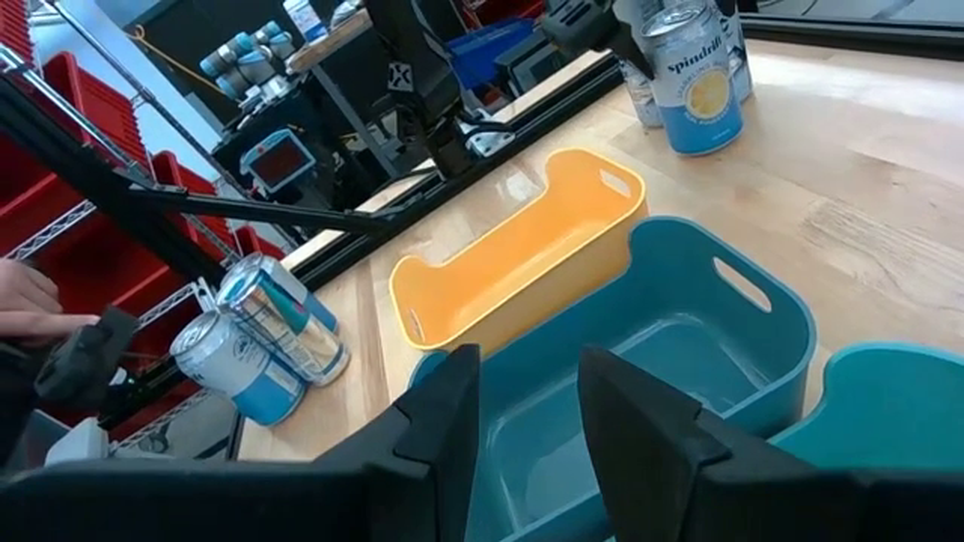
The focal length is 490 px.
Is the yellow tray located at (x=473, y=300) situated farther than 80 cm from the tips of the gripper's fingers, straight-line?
No.

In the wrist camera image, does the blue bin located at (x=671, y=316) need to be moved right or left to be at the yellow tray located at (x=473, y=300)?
Left.

